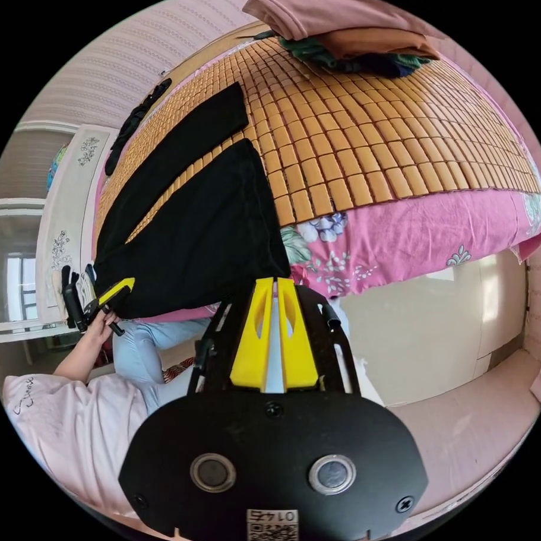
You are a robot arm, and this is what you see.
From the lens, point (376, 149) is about 0.14m away.
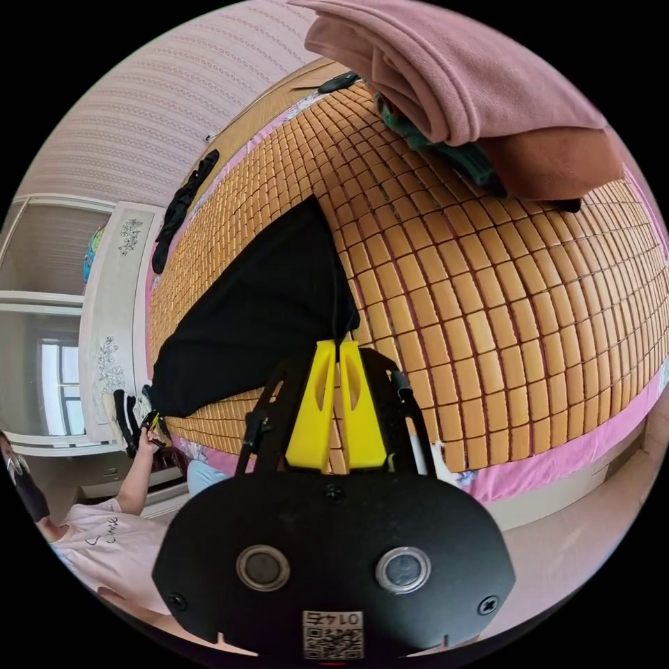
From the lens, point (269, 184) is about 0.30m away.
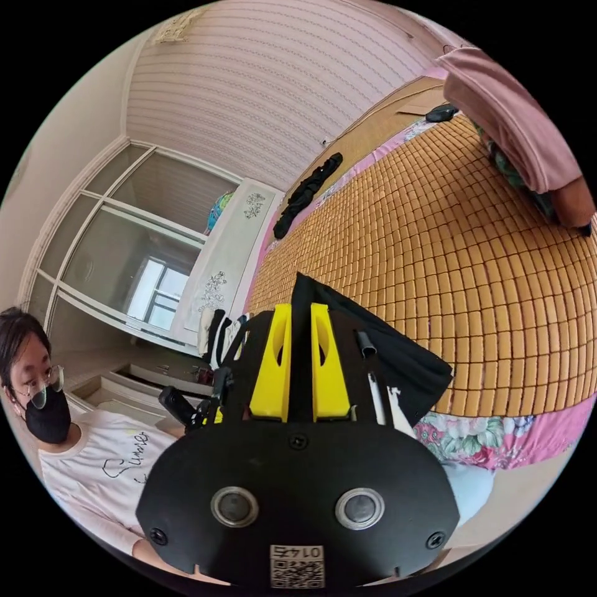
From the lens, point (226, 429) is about 0.05m away.
